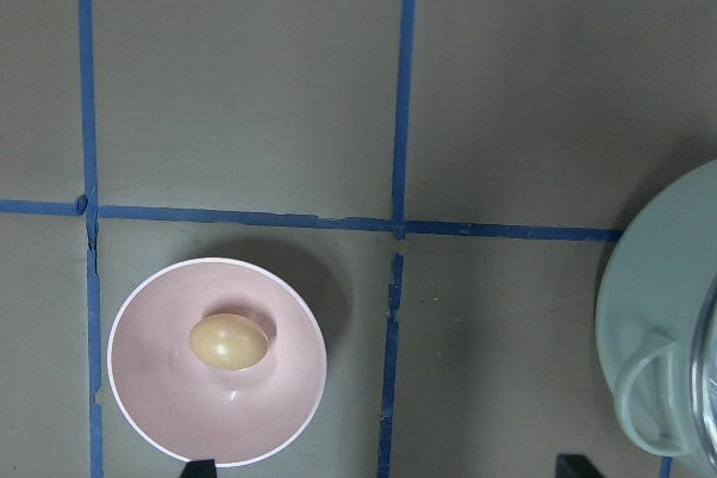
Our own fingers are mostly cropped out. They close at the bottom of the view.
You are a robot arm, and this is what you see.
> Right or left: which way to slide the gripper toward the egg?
Left.
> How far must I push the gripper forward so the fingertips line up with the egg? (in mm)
243 mm.
